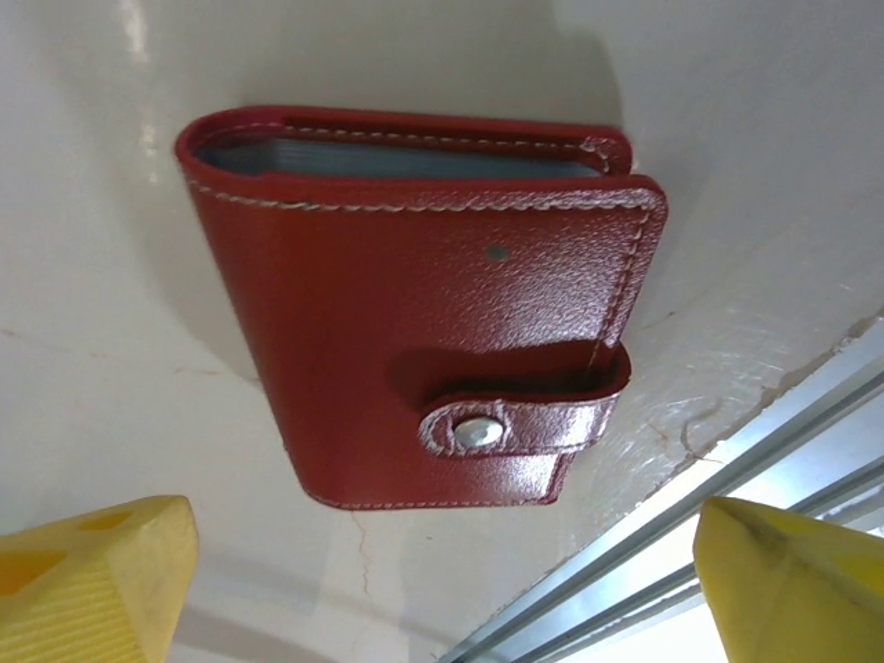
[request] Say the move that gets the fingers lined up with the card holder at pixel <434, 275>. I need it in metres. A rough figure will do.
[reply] Left by 0.00 metres and up by 0.04 metres.
